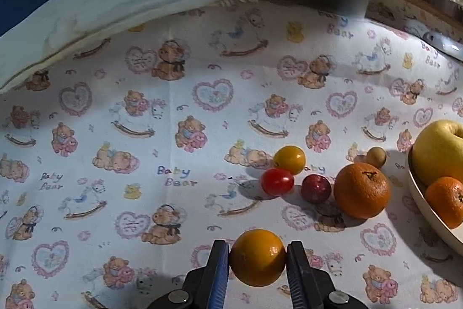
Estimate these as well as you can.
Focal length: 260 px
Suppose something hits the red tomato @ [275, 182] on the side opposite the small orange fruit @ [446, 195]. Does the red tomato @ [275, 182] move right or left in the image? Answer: right
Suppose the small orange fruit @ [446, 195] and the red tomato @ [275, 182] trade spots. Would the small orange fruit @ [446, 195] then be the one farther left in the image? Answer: yes
